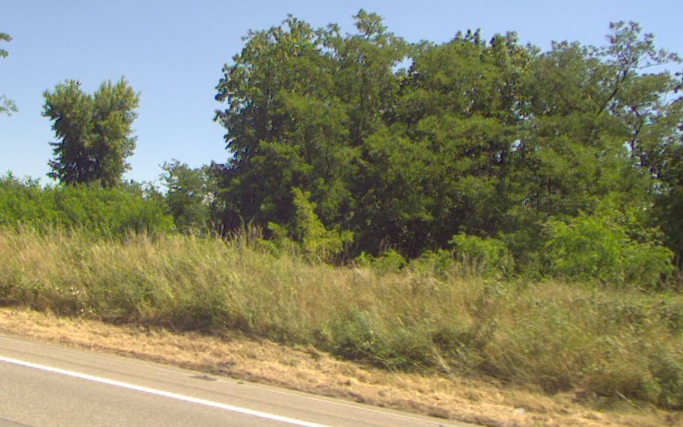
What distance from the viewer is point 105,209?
40.6 metres

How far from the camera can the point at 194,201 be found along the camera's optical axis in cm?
7629

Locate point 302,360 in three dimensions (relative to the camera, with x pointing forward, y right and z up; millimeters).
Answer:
(16040, -803, -2909)

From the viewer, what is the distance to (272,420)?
10470 millimetres

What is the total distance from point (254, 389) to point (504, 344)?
4.96 m

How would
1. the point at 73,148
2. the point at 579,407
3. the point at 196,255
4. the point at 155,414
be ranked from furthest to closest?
the point at 73,148 → the point at 196,255 → the point at 579,407 → the point at 155,414

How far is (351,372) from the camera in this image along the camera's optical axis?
51.1ft

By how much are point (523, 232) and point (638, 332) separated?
17.6 metres

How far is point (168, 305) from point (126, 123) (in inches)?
2377

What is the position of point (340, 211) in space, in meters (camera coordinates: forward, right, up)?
(43.33, -0.13, 0.08)

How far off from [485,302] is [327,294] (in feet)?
11.2

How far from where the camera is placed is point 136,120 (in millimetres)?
75377

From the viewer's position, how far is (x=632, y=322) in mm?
16165

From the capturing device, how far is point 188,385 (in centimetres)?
1312

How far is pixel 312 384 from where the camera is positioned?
14.8 metres

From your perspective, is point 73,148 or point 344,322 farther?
point 73,148

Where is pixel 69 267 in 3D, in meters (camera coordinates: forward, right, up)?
(20.25, -7.31, -1.34)

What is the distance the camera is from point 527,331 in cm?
1598

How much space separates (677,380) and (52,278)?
14.6 meters

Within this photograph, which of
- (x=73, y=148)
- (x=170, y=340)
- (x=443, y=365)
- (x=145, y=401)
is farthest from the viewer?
(x=73, y=148)

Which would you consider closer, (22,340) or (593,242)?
(22,340)

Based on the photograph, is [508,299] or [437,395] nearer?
[437,395]

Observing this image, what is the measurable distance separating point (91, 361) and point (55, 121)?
201 ft
